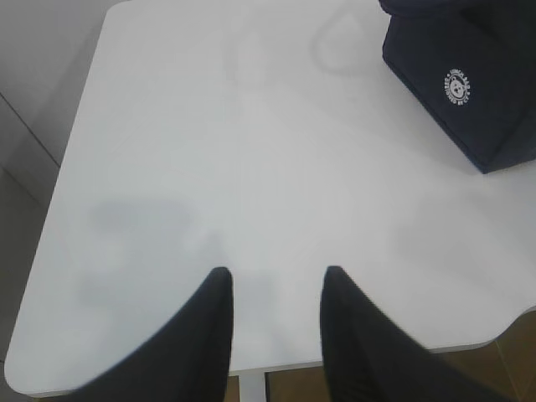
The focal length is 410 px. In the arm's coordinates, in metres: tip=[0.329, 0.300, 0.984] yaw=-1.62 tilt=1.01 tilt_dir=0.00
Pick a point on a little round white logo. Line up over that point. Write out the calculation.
Little round white logo: at (457, 87)
Spot straight below the gripper: below the image
Error right in the image ≈ 0.167 m
Error up in the image ≈ 0.273 m
Image right, in the arm's axes = (cos(yaw), sin(yaw)) = (cos(-1.62), sin(-1.62)) = (-0.049, -0.999)
Image up, in the arm's axes = (-sin(yaw), cos(yaw)) = (0.999, -0.049)
Move = error right × image right + error up × image up = 0.167 × (-0.049, -0.999) + 0.273 × (0.999, -0.049) = (0.265, -0.180) m
New position = tip + move = (0.329, 0.300) + (0.265, -0.180) = (0.594, 0.120) m
Length of the move = √(0.265² + (-0.180)²) = 0.320 m
Lined up already (within 0.02 m)? 0.320 ≥ 0.02, so no
